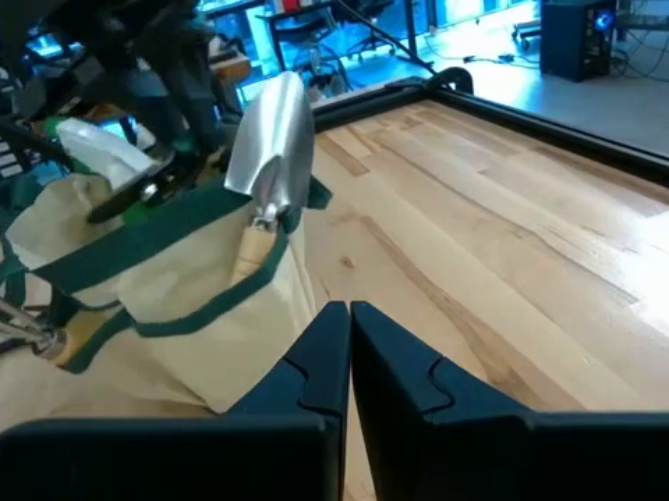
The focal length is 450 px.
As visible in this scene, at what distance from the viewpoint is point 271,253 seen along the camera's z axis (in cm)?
21.0

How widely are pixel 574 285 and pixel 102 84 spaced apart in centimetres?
33.7

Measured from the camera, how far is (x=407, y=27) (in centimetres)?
442.2

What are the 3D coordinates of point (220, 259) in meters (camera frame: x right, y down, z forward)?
(-0.054, 0.004, 0.212)

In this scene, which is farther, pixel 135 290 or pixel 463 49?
pixel 463 49

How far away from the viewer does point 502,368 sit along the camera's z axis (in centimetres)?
27.7

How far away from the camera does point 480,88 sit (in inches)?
138.79

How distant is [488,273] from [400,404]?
0.30 m

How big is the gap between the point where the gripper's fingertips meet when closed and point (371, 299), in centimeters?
24.6

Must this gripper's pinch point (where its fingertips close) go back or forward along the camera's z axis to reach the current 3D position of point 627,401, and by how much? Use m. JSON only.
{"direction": "forward", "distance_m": 0.135}

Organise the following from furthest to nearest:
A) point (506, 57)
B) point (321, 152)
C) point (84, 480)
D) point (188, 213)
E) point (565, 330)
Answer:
1. point (506, 57)
2. point (321, 152)
3. point (565, 330)
4. point (188, 213)
5. point (84, 480)

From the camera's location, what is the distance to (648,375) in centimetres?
25.4

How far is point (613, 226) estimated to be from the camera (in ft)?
1.22

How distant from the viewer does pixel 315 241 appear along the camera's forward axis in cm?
44.2

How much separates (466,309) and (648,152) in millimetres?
253

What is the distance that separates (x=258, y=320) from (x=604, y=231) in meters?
0.29

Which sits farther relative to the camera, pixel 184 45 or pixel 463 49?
pixel 463 49

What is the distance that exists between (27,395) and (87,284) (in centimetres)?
19.7

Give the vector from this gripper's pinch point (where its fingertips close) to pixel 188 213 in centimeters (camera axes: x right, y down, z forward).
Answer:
(-7.1, -3.5, 9.1)

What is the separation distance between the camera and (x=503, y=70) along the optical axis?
3.76 m

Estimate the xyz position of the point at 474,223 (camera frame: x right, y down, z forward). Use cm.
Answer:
(12.6, -2.5, 41.6)

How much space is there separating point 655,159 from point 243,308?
0.40m

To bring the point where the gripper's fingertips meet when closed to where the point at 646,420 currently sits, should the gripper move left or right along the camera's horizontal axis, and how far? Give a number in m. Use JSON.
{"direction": "right", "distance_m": 0.020}

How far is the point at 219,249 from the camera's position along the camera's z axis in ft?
0.69

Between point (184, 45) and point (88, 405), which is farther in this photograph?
point (88, 405)

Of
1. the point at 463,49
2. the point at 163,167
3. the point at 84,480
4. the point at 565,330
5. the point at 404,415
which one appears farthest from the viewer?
the point at 463,49

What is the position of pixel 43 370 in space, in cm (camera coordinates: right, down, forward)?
(-23.6, 9.8, 35.5)
